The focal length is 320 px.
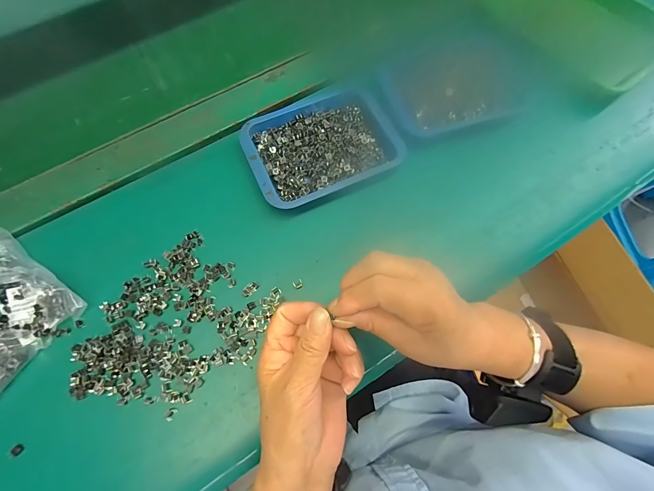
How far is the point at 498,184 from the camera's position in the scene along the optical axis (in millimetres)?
355

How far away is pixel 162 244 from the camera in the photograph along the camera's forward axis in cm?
31.9

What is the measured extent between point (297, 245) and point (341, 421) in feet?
0.52

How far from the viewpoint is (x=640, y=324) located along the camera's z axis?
0.81 meters

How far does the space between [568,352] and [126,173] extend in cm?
44.7

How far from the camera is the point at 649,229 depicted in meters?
1.29

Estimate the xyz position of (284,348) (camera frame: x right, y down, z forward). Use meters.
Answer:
(-0.032, 0.076, 0.240)

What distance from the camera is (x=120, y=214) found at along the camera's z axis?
0.34 m

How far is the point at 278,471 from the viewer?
21.2 centimetres

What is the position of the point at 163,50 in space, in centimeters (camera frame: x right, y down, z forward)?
(-21.6, -25.7, 40.9)

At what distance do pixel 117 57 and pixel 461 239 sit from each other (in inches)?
19.11

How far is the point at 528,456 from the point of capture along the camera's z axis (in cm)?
23.8

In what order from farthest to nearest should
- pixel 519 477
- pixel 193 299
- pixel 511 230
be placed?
pixel 511 230
pixel 193 299
pixel 519 477

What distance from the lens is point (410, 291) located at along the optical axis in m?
0.21

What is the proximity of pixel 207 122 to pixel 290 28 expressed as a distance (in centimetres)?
24.9

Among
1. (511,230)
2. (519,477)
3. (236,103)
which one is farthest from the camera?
(236,103)

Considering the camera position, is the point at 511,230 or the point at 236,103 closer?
the point at 511,230

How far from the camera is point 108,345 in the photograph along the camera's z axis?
0.918 ft

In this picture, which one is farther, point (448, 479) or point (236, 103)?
point (236, 103)

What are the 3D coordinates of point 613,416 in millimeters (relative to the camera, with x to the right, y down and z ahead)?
(214, 128, 253)

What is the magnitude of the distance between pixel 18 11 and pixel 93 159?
29.0cm

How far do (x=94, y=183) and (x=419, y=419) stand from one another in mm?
454

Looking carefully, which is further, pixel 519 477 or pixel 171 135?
pixel 171 135
